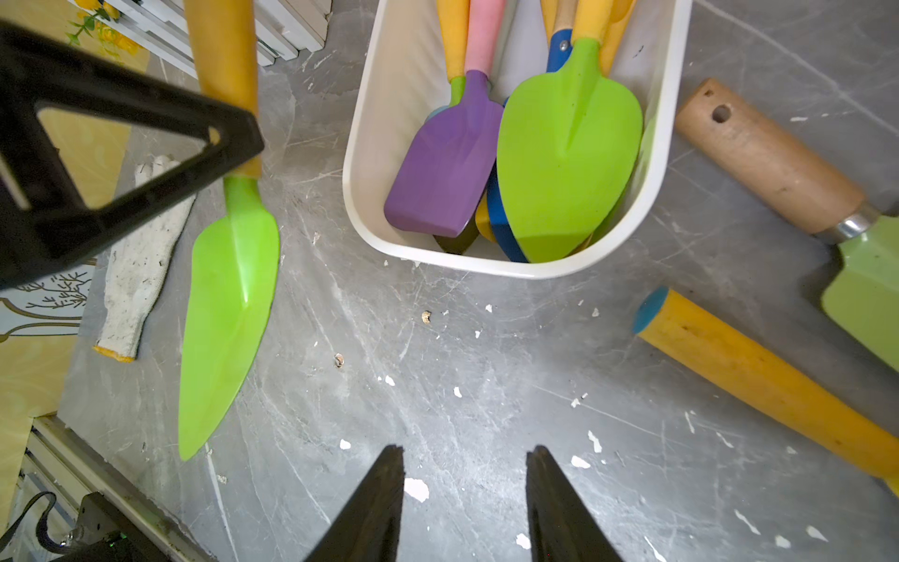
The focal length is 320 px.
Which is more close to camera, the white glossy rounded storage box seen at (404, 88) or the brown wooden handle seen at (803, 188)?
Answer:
brown wooden handle
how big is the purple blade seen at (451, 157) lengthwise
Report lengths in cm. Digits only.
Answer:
10.0
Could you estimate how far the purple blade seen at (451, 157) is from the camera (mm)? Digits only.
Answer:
199
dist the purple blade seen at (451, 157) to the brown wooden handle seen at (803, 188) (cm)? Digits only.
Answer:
16.9
